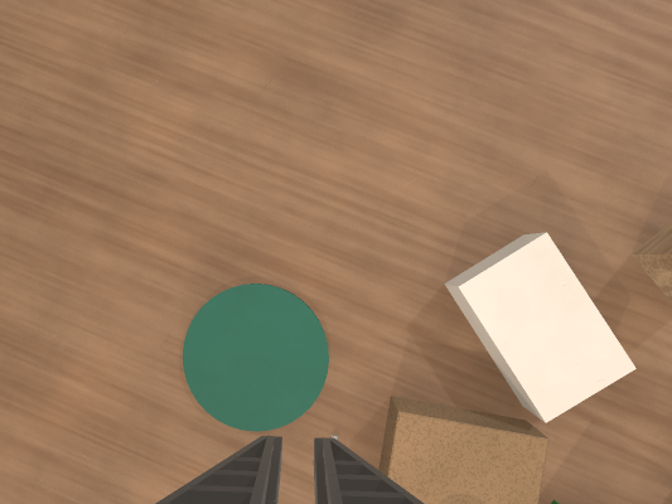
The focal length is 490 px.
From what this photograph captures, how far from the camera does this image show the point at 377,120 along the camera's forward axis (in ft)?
1.022

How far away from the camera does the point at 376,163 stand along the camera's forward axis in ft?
1.021

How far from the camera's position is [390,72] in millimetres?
312

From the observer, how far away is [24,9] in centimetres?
30.5

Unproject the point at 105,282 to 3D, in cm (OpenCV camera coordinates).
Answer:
(-14.8, 2.0, 30.5)

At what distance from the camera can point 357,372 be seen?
310 mm

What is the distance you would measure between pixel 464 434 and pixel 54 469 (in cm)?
25.4

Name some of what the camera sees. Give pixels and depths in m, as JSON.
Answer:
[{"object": "block", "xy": [540, 325], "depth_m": 0.282}, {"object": "box", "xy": [468, 469], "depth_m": 0.279}, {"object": "coaster", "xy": [255, 357], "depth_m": 0.304}]

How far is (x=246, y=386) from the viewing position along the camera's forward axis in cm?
30.3

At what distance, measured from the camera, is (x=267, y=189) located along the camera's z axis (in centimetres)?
30.9

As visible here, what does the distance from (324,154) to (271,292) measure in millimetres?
93

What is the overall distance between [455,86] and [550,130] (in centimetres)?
6.4

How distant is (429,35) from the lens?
0.313 meters

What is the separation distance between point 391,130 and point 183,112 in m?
0.133

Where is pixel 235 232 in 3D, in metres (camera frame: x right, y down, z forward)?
(-0.064, -0.012, 0.308)
